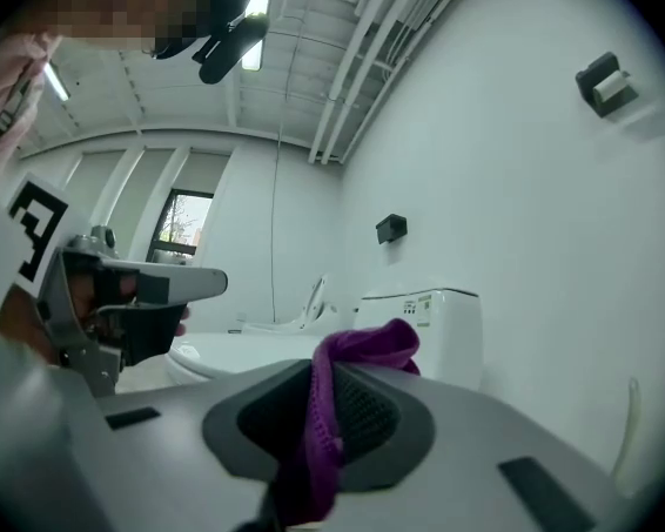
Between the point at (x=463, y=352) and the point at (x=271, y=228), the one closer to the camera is the point at (x=463, y=352).
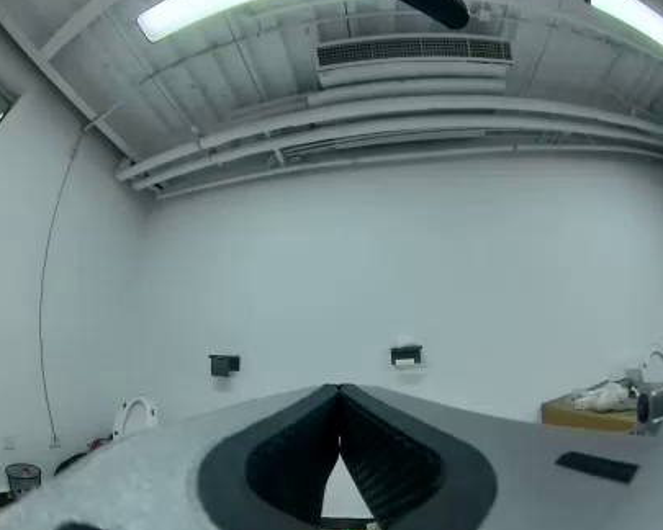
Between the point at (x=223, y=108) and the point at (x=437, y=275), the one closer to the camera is the point at (x=437, y=275).
